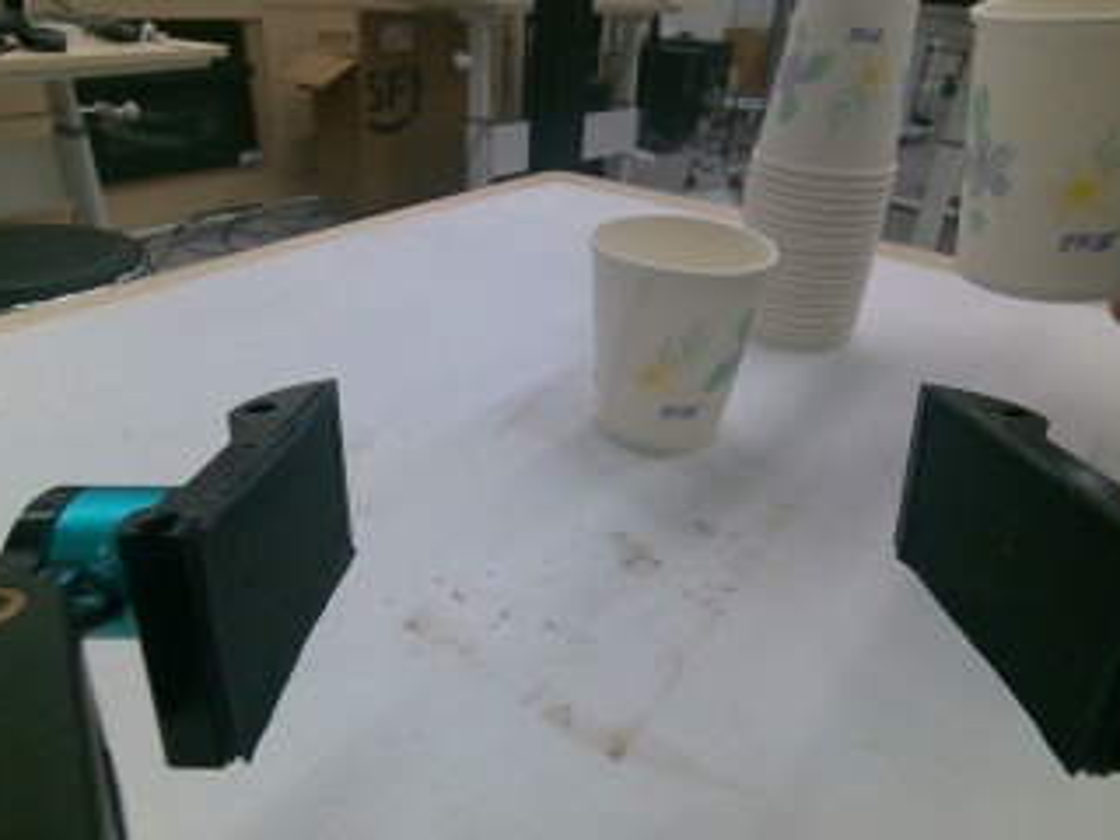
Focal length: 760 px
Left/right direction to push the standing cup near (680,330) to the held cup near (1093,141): right.
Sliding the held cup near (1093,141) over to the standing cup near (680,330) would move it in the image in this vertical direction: down.
